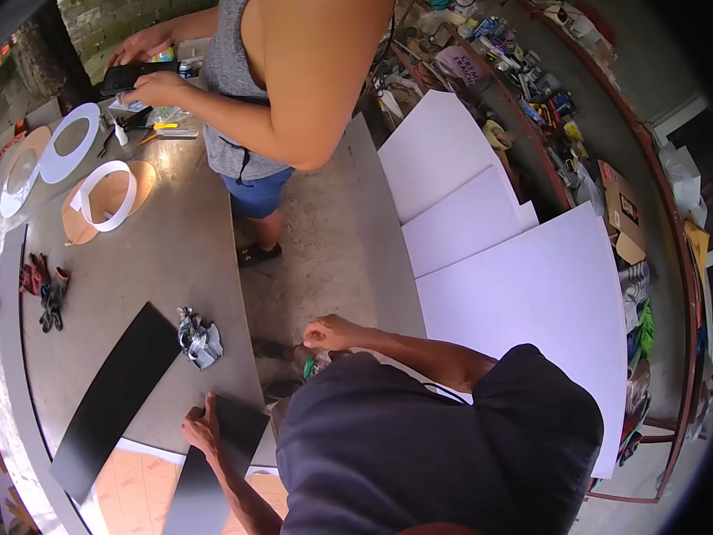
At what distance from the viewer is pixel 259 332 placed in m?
1.295

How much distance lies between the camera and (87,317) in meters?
0.427

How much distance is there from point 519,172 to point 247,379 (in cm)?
132.8

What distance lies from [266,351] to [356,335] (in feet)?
2.818

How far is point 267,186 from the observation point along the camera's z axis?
649mm

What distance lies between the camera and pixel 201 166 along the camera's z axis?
65.8cm

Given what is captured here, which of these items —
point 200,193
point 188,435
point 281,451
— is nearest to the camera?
point 281,451

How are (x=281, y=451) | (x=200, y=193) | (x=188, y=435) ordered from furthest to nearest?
(x=200, y=193)
(x=188, y=435)
(x=281, y=451)

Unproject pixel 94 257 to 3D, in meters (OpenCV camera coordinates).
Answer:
(-0.694, -0.036, 0.481)

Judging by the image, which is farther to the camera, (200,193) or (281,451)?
(200,193)

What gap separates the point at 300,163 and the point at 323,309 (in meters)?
1.154

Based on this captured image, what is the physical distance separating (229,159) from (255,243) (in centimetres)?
88.3

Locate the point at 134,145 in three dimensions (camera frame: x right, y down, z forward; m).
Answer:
(-0.701, -0.412, 0.600)

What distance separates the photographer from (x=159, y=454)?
0.414m

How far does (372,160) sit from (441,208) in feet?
1.898

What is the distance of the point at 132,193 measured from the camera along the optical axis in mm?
539

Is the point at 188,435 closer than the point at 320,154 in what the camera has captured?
No

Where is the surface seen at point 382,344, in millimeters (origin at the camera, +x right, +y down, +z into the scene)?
(48, 137, 479)

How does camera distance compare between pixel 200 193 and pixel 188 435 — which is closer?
pixel 188 435

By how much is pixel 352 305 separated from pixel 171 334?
1.070 metres

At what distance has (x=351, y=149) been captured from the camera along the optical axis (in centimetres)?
165.3

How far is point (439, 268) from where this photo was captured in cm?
121.9

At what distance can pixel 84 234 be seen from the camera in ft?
1.569
